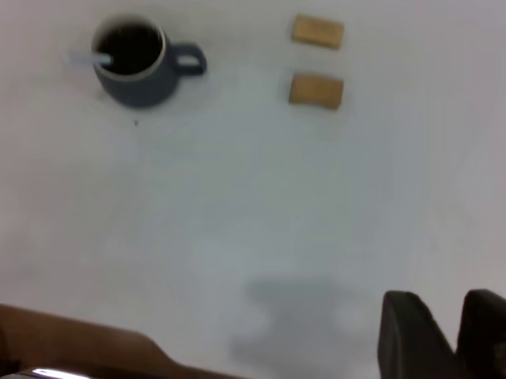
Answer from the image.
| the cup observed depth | 512 millimetres |
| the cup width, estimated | 105 millimetres |
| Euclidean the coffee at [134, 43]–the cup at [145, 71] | 62 millimetres |
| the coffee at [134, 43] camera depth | 553 millimetres |
